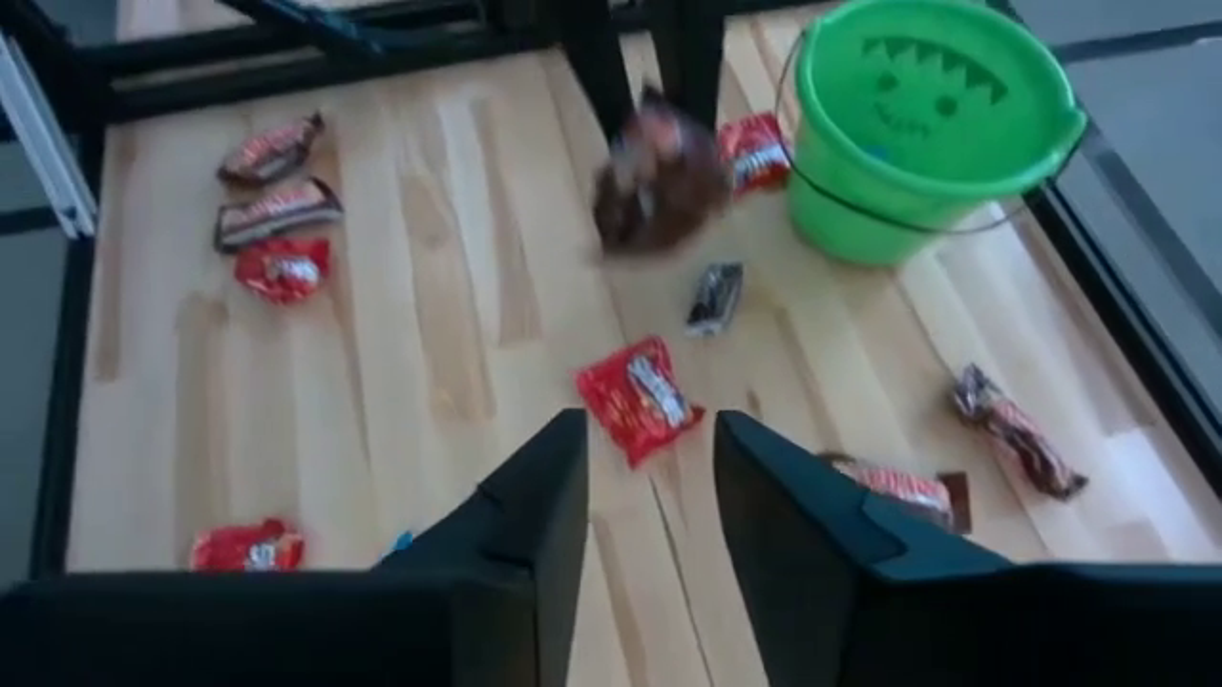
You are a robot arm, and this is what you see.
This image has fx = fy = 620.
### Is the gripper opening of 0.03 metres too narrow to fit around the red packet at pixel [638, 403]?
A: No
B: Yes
B

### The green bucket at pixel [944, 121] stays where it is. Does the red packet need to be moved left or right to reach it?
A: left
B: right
B

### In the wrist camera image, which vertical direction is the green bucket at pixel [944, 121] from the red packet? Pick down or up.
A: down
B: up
B

